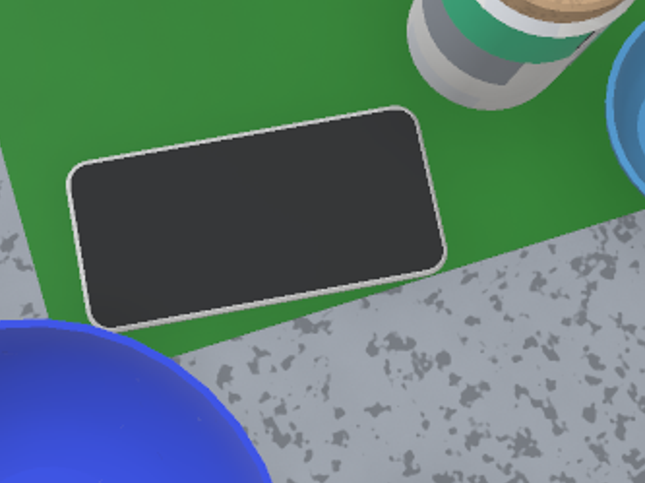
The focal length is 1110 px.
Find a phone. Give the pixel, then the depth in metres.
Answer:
(254,220), 0.474 metres

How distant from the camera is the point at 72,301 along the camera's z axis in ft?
1.541

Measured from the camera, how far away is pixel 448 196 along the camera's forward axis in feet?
1.615

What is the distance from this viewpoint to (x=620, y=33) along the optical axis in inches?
20.11

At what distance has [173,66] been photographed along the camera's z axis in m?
0.489

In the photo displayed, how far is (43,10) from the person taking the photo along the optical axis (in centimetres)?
48.7
